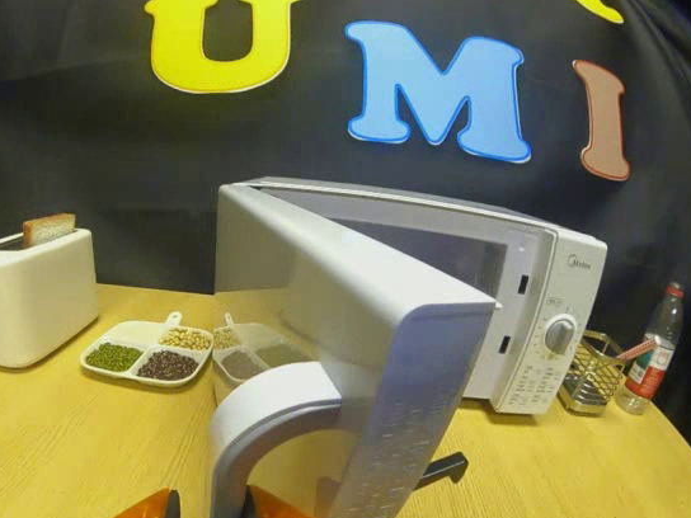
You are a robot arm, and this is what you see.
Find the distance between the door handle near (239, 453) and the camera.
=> 0.101 metres
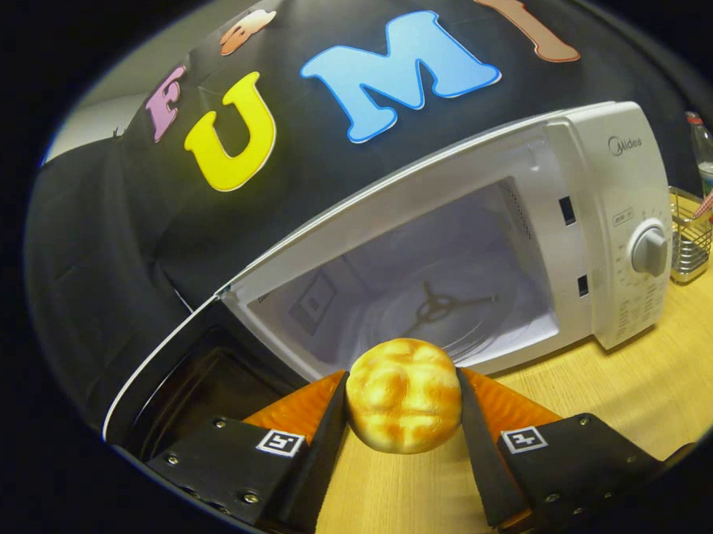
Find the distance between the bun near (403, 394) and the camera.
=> 0.100 metres
